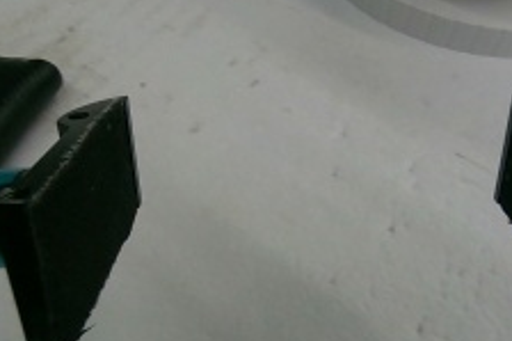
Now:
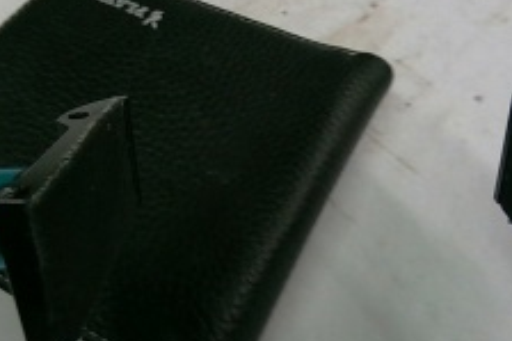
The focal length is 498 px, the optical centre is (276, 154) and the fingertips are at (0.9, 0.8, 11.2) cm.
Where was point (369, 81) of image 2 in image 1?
[37, 79]
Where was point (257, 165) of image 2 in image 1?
out of view
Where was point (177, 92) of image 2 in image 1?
out of view
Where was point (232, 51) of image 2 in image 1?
out of view
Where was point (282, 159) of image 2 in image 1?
out of view
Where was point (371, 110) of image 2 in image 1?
[43, 102]
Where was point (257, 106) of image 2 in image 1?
out of view
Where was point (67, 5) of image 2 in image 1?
out of view
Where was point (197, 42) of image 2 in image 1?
out of view
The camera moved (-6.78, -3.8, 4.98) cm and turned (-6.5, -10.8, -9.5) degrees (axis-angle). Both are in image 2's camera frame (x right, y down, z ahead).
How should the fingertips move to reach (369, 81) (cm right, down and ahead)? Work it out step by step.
In image 1: (37, 79)
Lens distortion: small
Corrected for the turn = (37, 79) rotated by (6.5, 10.8, 9.5) degrees = (158, -3)
Shift in x = 158 − 369 = -211 px
Pixels from centre = 158 − 276 = -118 px
Depth = (focal length × move right − pixels from centre × move ahead) ÷ shift = (498 × (-6.78) − (-118) × 4.98) ÷ (-211) = (-3376.44 − (-587.64)) ÷ (-211) = -2788.8 ÷ (-211) = 13.2 cm
Right of the camera = (x − centre x) × depth ÷ focal length = (369 − 276) × 13.2 ÷ 498 = 2.5 cm
Down from the camera = (y − centre y) × depth ÷ focal length = (81 − 154) × 13.2 ÷ 498 = -1.9 cm
Offset = (right, down, depth) − fingertips = (2.5, -1.9, 13.2) − (0.9, 0.8, 11.2) = (1.6, -2.7, 2.0) cm
If I closed now, would that point be between the fingertips? no
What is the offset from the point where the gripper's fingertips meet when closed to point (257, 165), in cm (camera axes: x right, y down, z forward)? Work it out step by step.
In image 1: out of view, so can't triangulate
Depth ≈ 11.8 cm
Right of the camera = (x − centre x) × depth ÷ focal length = (257 − 276) × 11.8 ÷ 498 = -0.5 cm
Down from the camera = (y − centre y) × depth ÷ focal length = (165 − 154) × 11.8 ÷ 498 = 0.3 cm
Offset = (right, down, depth) − fingertips = (-0.5, 0.3, 11.8) − (0.9, 0.8, 11.2) = (-1.4, -0.5, 0.6) cm
If I closed now, would that point be between the fingertips? maybe
